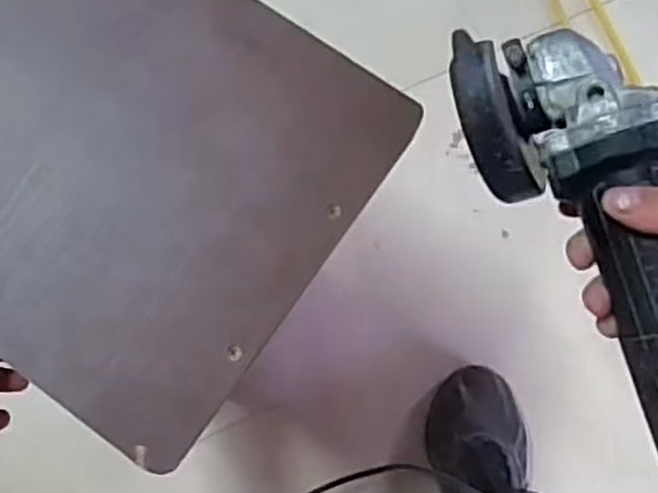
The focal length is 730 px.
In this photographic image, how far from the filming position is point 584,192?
0.417 metres

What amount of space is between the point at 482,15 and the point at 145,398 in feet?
2.491

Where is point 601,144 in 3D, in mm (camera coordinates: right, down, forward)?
(135, -52, 402)

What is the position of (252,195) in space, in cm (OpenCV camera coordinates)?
(-4.6, -3.0, 41.8)

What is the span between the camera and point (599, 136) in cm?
39.9

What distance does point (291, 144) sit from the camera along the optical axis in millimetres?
424

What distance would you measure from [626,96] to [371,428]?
61.9 centimetres

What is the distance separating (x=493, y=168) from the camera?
415mm

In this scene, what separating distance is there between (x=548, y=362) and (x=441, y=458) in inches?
7.73

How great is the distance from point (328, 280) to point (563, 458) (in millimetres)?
348

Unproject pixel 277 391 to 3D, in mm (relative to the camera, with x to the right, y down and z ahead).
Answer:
(-68, 179, 900)

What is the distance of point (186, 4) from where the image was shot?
431 mm

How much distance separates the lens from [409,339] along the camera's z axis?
0.950 m

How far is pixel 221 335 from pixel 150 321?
41 millimetres

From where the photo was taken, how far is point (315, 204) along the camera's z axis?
41.9 cm

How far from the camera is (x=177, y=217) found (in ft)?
1.354

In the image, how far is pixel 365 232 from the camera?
936 millimetres
